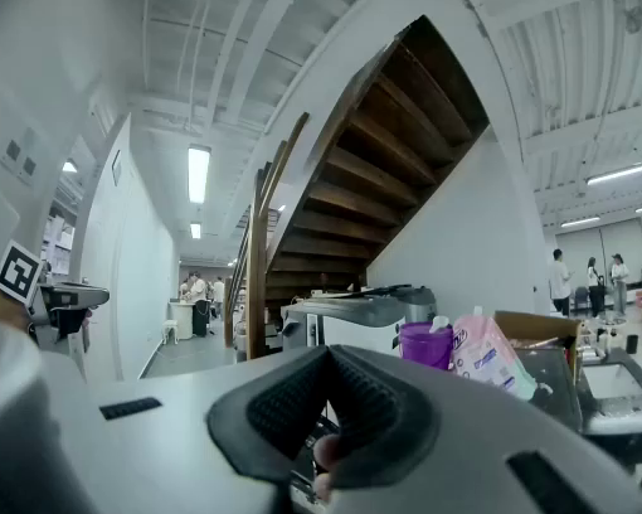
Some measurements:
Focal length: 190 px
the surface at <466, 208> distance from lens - 55.6 inches.
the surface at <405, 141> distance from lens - 49.9 inches.
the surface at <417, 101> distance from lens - 39.6 inches.
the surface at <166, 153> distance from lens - 68.2 inches.
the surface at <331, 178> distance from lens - 53.0 inches.
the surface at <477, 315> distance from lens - 15.4 inches.
